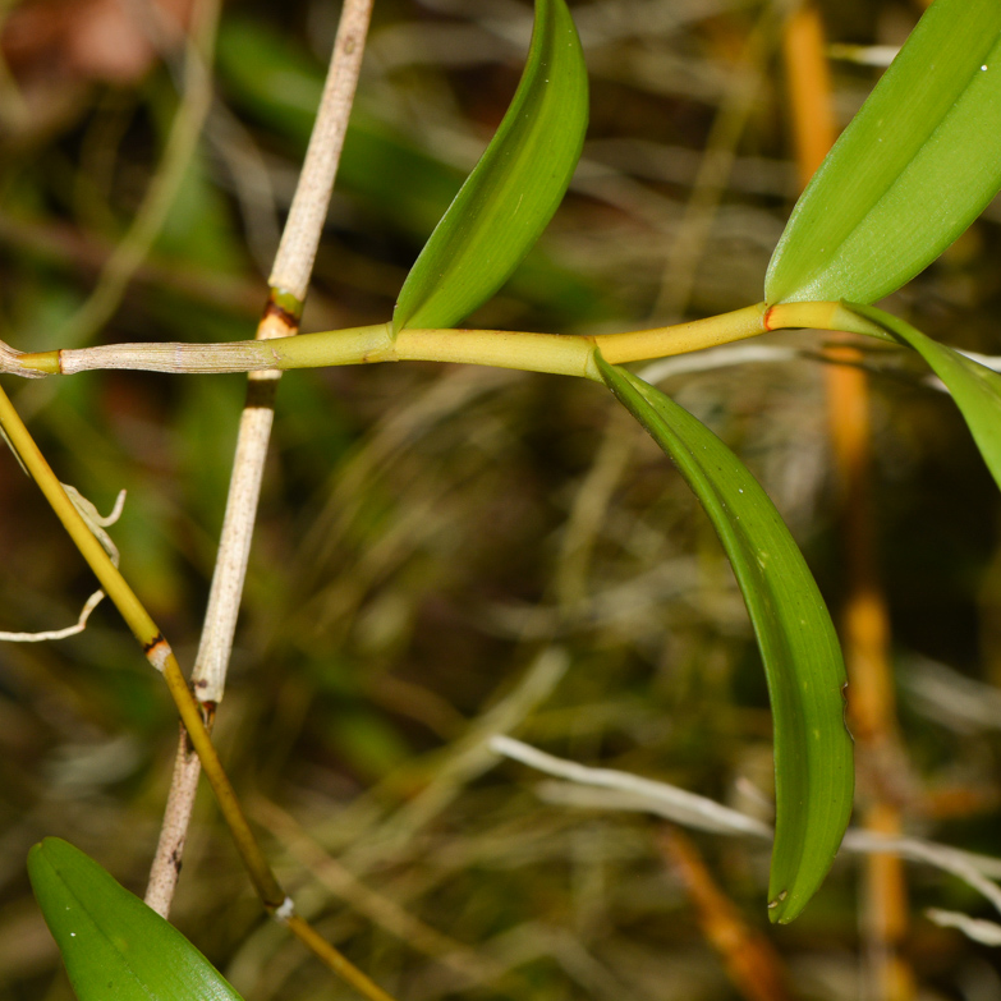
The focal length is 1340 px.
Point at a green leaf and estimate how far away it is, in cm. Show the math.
Location: (781, 642)
Edges: (630, 373), (813, 894)
Span in pixels = √((813 - 630)² + (894 - 373)²) = 552 px
True span ≈ 5.2 cm
Depth = focal length · true span / span in pixels = 1340 · 5.2 / 552 = 12.6 cm
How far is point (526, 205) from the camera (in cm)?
13.5
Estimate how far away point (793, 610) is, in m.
0.127
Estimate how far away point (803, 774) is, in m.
0.124
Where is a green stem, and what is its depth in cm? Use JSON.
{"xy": [432, 345], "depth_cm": 12.8}
